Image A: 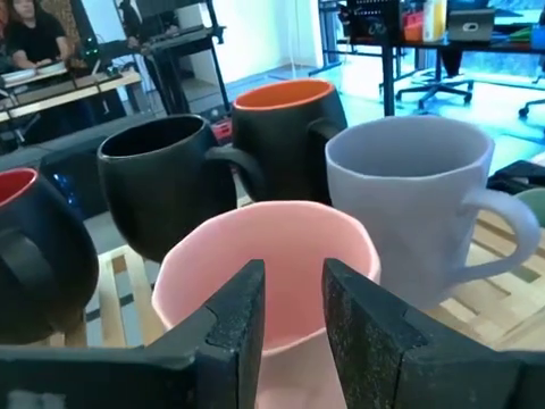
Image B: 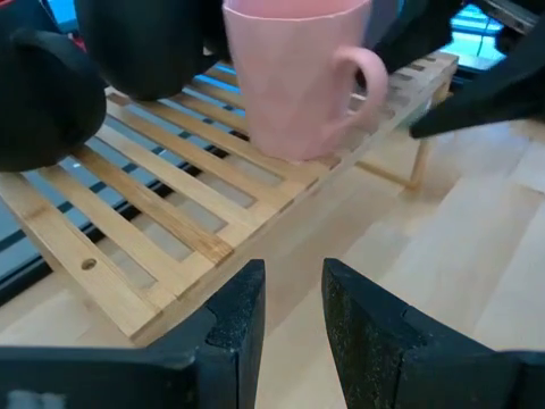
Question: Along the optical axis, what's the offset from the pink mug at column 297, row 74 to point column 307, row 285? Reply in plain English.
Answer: 0.17 meters behind.

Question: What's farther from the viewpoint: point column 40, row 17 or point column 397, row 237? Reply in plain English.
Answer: Point column 397, row 237 is deeper.

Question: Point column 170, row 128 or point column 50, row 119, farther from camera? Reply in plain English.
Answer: That would be point column 170, row 128.

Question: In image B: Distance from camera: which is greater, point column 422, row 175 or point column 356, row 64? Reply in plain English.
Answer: Probably point column 422, row 175.

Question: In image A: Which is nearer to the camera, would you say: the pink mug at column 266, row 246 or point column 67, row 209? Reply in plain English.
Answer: The pink mug at column 266, row 246, it seems.

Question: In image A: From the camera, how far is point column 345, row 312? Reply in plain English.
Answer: Close to 0.08 meters.

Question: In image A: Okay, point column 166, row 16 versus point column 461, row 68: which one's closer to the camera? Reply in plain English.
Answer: Point column 166, row 16 is closer.

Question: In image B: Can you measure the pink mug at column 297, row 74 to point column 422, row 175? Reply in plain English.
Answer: Approximately 0.32 meters.

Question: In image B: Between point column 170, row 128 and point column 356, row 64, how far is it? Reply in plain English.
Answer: About 0.16 meters.

